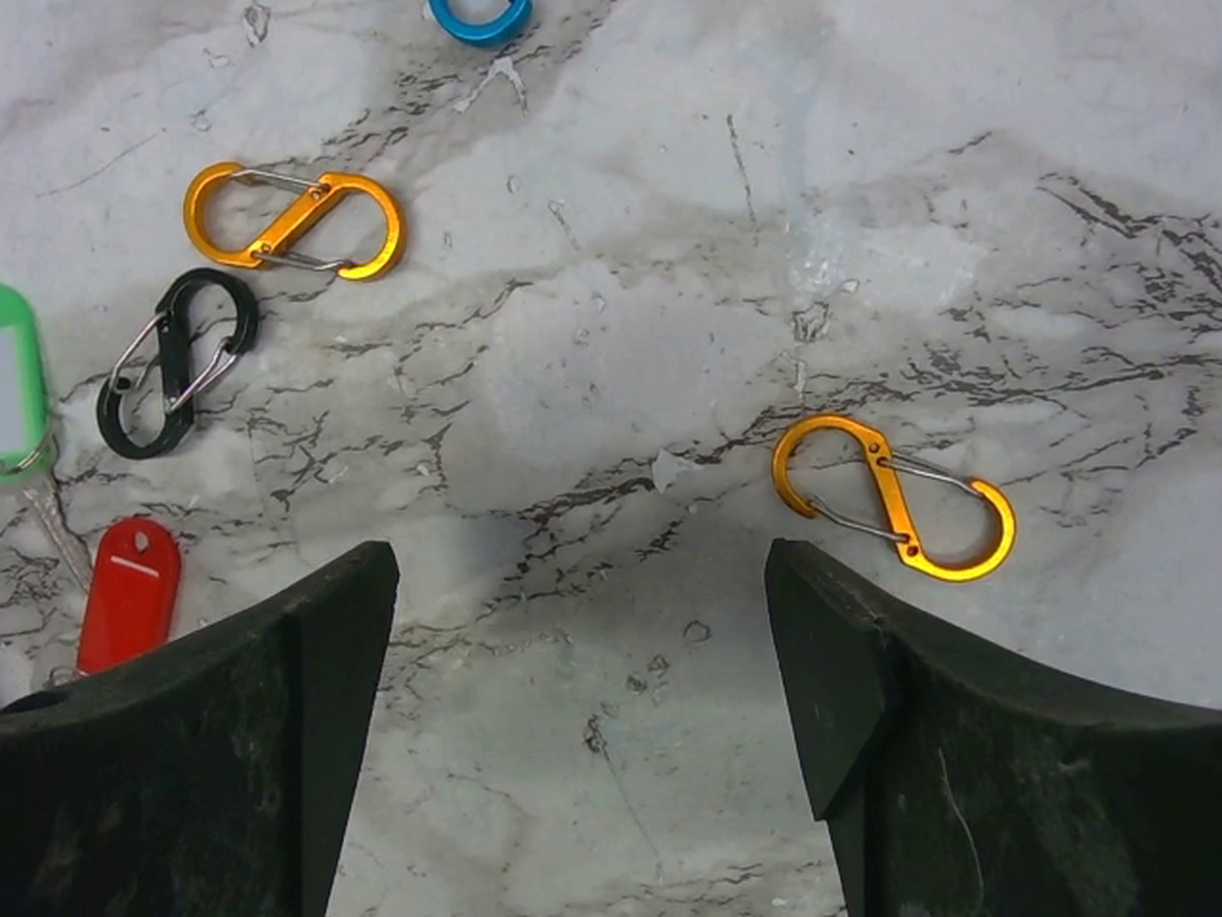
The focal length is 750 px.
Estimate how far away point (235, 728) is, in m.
0.08
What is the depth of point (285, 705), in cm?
9.7
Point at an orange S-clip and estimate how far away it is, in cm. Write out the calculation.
Pixel: (884, 463)
Edges: (777, 444), (1009, 553)
Size in the image = √((1009 - 777)² + (553 - 444)²) = 256 px
Real size ≈ 5.1 cm
Distance from the camera = focal length × real size / size in the image = 750 × 5.1 / 256 = 14.9 cm
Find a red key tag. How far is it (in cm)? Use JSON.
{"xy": [138, 568], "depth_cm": 18.6}
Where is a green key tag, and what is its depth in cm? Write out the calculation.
Pixel: (23, 392)
Edges: (25, 302), (25, 469)
Size in the image = 469 - 302 = 167 px
Real size ≈ 4.1 cm
Distance from the camera = focal length × real size / size in the image = 750 × 4.1 / 167 = 18.4 cm
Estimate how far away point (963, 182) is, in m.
0.15
